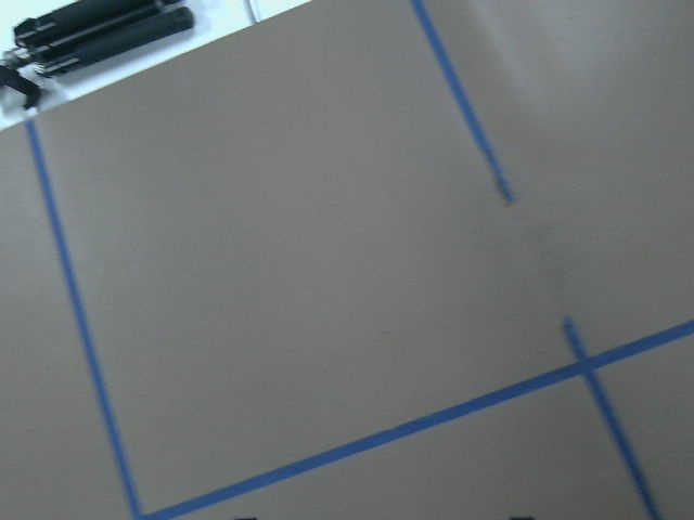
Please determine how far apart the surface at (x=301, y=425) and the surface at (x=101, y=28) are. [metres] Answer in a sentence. The direct distance between the surface at (x=301, y=425) and the surface at (x=101, y=28) works out to 0.504 m.
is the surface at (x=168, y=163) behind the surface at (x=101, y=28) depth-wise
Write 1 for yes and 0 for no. 0
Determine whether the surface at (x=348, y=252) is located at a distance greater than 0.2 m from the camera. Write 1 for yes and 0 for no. 1
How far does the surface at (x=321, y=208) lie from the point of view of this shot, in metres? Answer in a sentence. The estimated depth of the surface at (x=321, y=208) from the camera is 0.458 m.
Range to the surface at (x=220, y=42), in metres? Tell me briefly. The surface at (x=220, y=42) sits 0.497 m from the camera.
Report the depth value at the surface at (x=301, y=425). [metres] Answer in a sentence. In this image, the depth of the surface at (x=301, y=425) is roughly 0.433 m.
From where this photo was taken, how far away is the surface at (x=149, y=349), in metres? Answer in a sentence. Measured from the camera, the surface at (x=149, y=349) is 0.461 m away.
